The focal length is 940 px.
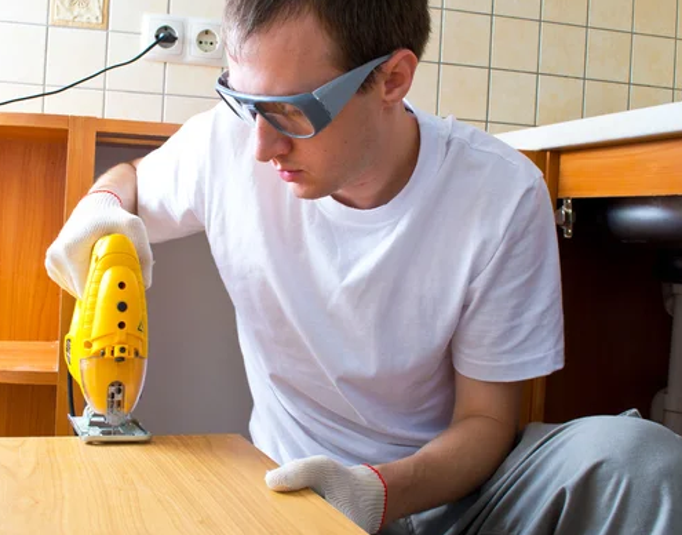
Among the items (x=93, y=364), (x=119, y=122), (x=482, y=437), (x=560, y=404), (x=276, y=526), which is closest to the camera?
(x=276, y=526)

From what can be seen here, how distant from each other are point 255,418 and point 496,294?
0.42 meters

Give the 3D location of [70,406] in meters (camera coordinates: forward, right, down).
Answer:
(1.26, -0.36, 0.18)

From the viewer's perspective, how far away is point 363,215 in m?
1.18

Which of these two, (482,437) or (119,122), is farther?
(119,122)

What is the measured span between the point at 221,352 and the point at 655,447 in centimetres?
117

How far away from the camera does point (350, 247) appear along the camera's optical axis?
1.19 m

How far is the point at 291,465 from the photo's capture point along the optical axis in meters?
0.81

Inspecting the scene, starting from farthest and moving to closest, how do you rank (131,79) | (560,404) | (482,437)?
(131,79) > (560,404) > (482,437)

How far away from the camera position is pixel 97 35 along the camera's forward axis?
2181 millimetres

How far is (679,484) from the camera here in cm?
93

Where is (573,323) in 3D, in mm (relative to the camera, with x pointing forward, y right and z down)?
(1876, 465, 111)

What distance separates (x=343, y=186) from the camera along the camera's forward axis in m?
1.13

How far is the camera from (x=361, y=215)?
118cm

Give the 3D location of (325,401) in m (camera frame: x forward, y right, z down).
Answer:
(1.23, -0.02, 0.17)

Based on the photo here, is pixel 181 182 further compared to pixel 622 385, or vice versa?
pixel 622 385

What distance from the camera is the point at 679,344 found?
1.81m

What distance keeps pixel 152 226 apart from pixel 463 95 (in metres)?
1.34

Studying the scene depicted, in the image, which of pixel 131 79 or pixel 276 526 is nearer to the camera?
pixel 276 526

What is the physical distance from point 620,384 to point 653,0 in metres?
1.23

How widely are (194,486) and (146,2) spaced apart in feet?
5.43

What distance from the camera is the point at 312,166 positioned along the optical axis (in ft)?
3.50

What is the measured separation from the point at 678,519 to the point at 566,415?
3.11 ft
